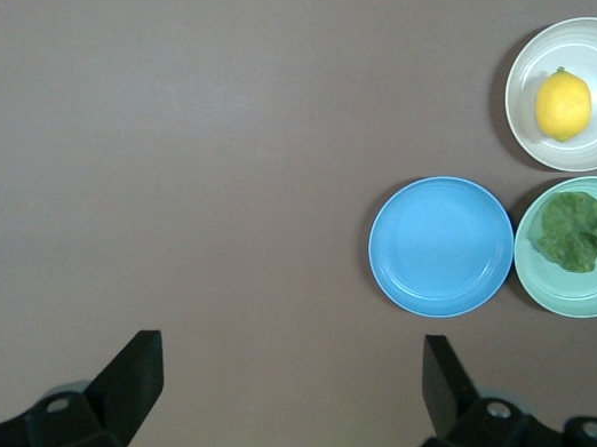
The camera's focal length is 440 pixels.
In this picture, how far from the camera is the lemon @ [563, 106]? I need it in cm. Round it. 54 centimeters from the camera.
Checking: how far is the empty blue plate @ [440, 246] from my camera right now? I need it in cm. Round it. About 62 centimeters from the camera.
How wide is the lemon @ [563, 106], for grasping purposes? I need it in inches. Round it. 3 inches
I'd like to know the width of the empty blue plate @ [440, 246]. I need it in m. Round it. Looks like 0.20 meters.
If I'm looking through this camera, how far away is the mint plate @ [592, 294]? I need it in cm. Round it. Estimated at 62 centimeters.
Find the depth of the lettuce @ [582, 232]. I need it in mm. It's about 610 millimeters away.
